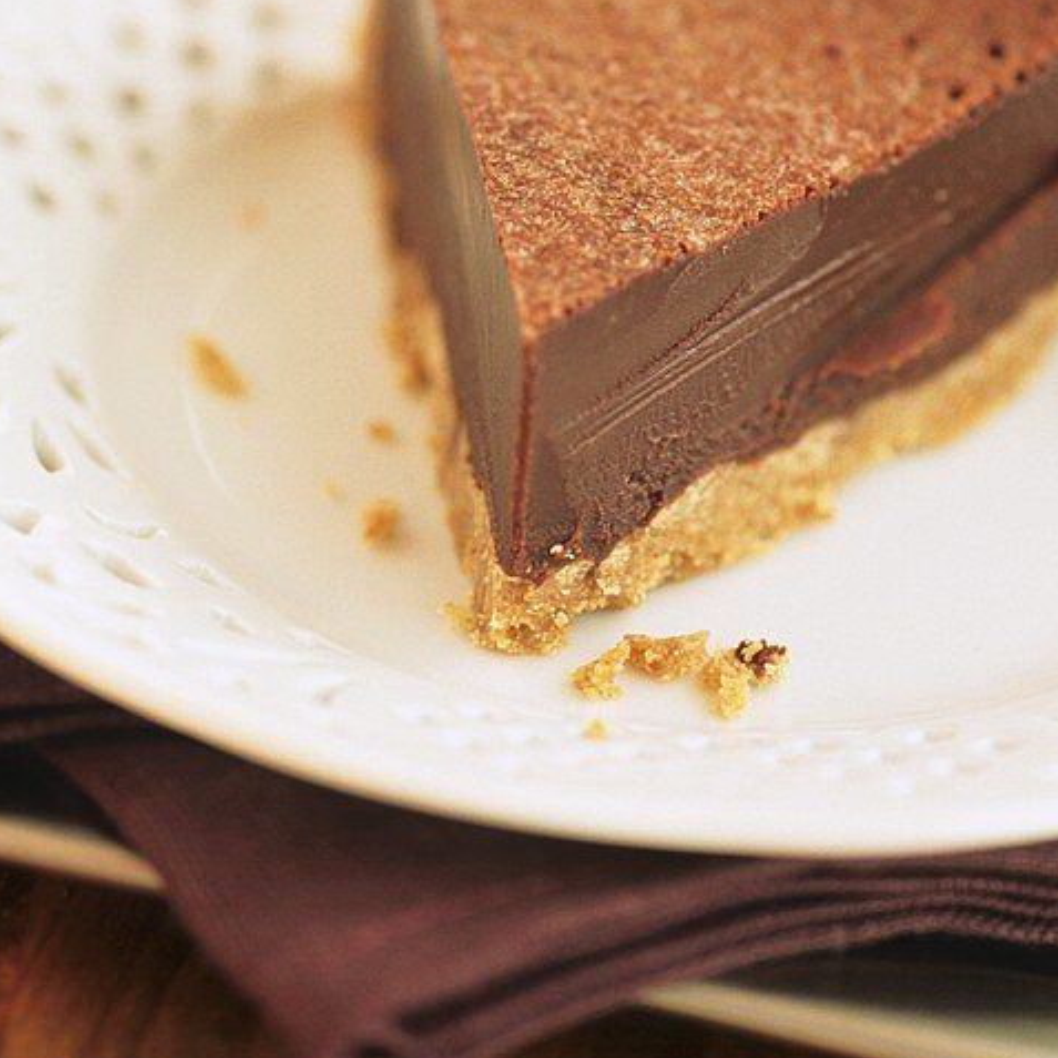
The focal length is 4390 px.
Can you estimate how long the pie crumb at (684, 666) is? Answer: 0.021 m
